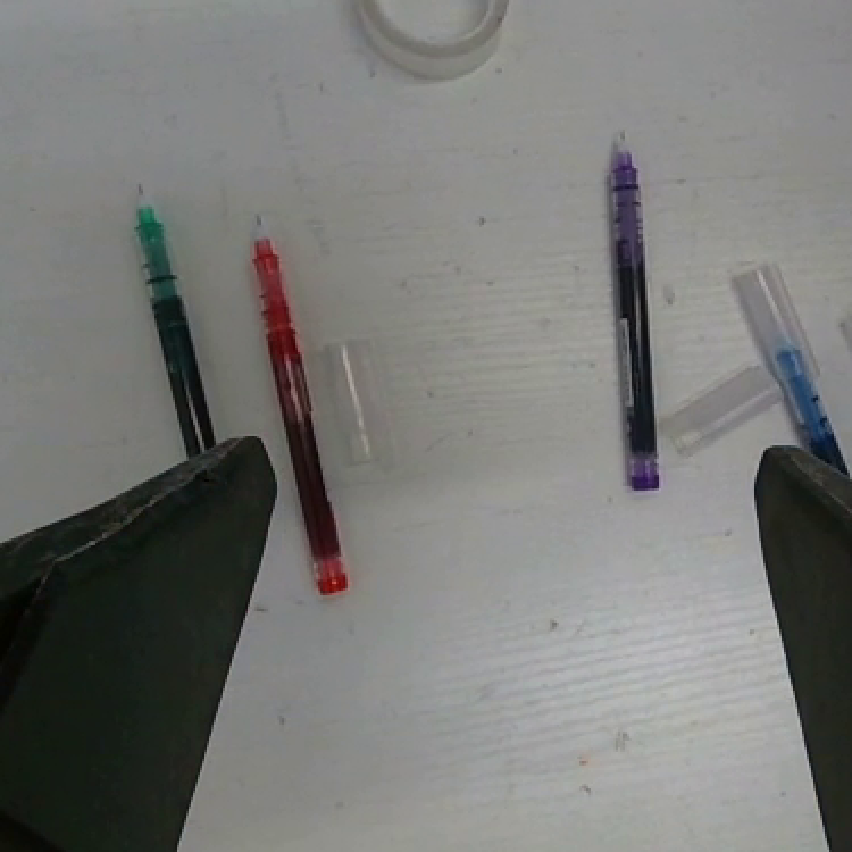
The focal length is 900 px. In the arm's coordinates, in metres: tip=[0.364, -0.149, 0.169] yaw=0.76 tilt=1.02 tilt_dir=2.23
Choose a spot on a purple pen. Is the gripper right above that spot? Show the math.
Purple pen: at (632, 298)
Where the gripper would land: (453, 471)
Error right in the picture ≈ 0.059 m
Error up in the picture ≈ 0.059 m
Picture right, in the arm's axes = (cos(yaw), sin(yaw)) = (cos(0.76), sin(0.76)) = (0.725, 0.689)
Picture up, in the arm's axes = (-sin(yaw), cos(yaw)) = (-0.689, 0.725)
Move = error right · picture right + error up · picture up = 0.059 · (0.725, 0.689) + 0.059 · (-0.689, 0.725) = (0.002, 0.083) m
Goal = tip + move = (0.364, -0.149) + (0.002, 0.083) = (0.366, -0.066) m
Distance to move = √(0.002² + 0.083²) = 0.083 m
Lined up (within 0.02 m)? 0.083 ≥ 0.02, so no
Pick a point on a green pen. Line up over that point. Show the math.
Green pen: at (182, 371)
Where the gripper would land: (453, 471)
Error right in the picture ≈ -0.086 m
Error up in the picture ≈ 0.030 m
Picture right, in the arm's axes = (cos(yaw), sin(yaw)) = (cos(0.76), sin(0.76)) = (0.725, 0.689)
Picture up, in the arm's axes = (-sin(yaw), cos(yaw)) = (-0.689, 0.725)
Move = error right · picture right + error up · picture up = -0.086 · (0.725, 0.689) + 0.030 · (-0.689, 0.725) = (-0.083, -0.038) m
Goal = tip + move = (0.364, -0.149) + (-0.083, -0.038) = (0.281, -0.187) m
Distance to move = √((-0.083)² + (-0.038)²) = 0.091 m
Lined up before moving (within 0.02 m)? 0.091 ≥ 0.02, so no
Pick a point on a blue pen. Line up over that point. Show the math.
Blue pen: at (764, 296)
Where the gripper would land: (453, 471)
Error right in the picture ≈ 0.108 m
Error up in the picture ≈ 0.061 m
Picture right, in the arm's axes = (cos(yaw), sin(yaw)) = (cos(0.76), sin(0.76)) = (0.725, 0.689)
Picture up, in the arm's axes = (-sin(yaw), cos(yaw)) = (-0.689, 0.725)
Move = error right · picture right + error up · picture up = 0.108 · (0.725, 0.689) + 0.061 · (-0.689, 0.725) = (0.036, 0.119) m
Goal = tip + move = (0.364, -0.149) + (0.036, 0.119) = (0.400, -0.030) m
Distance to move = √(0.036² + 0.119²) = 0.124 m
Lined up before moving (within 0.02 m)? 0.124 ≥ 0.02, so no
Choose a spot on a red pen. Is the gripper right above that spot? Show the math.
Red pen: at (289, 371)
Where the gripper would land: (453, 471)
Error right in the picture ≈ -0.054 m
Error up in the picture ≈ 0.030 m
Picture right, in the arm's axes = (cos(yaw), sin(yaw)) = (cos(0.76), sin(0.76)) = (0.725, 0.689)
Picture up, in the arm's axes = (-sin(yaw), cos(yaw)) = (-0.689, 0.725)
Move = error right · picture right + error up · picture up = -0.054 · (0.725, 0.689) + 0.030 · (-0.689, 0.725) = (-0.060, -0.015) m
Goal = tip + move = (0.364, -0.149) + (-0.060, -0.015) = (0.304, -0.164) m
Distance to move = √((-0.060)² + (-0.015)²) = 0.062 m
Lined up (within 0.02 m)? 0.062 ≥ 0.02, so no
